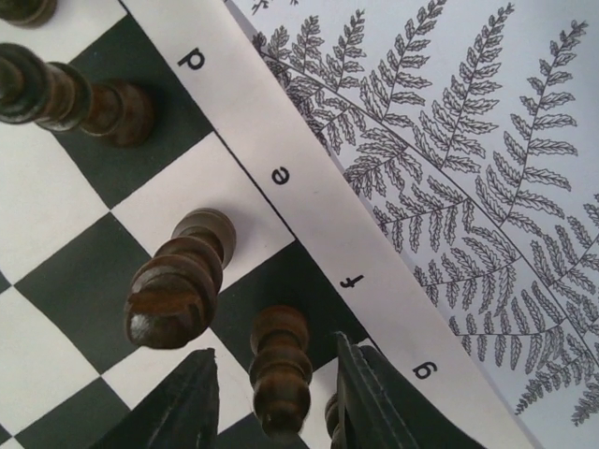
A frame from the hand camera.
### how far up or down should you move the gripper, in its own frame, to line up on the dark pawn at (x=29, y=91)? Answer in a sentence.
In the wrist view, the vertical jog that puts the tool tip in line with the dark pawn at (x=29, y=91) is 6.4cm up.

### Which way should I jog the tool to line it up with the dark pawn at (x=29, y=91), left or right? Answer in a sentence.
To line up with the dark pawn at (x=29, y=91), the gripper must shift left.

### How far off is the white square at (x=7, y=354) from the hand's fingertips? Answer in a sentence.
Measured at the fingertips, my distance to the white square at (x=7, y=354) is 8.8cm.

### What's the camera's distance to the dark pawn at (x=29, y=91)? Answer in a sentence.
The picture puts the dark pawn at (x=29, y=91) at a depth of 6.3cm.

